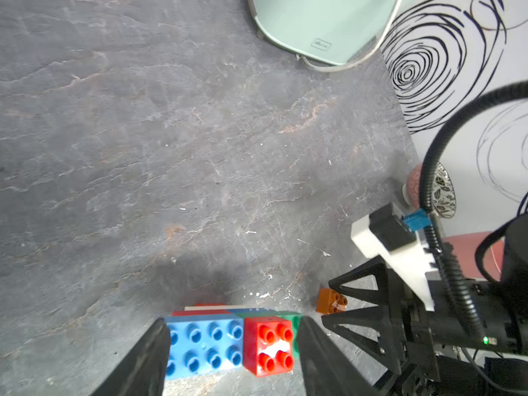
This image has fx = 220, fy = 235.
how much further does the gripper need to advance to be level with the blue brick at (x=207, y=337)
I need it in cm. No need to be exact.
Along the gripper's pointing direction, the blue brick at (x=207, y=337) lies ahead of the fingertips by 4 cm.

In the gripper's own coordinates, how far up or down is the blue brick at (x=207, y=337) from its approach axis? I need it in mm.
In gripper coordinates, the vertical correction needed to align with the blue brick at (x=207, y=337) is 65 mm down.

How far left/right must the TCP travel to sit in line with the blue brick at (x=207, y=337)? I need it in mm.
Measured left/right from the fingertips, the blue brick at (x=207, y=337) sits 18 mm left.

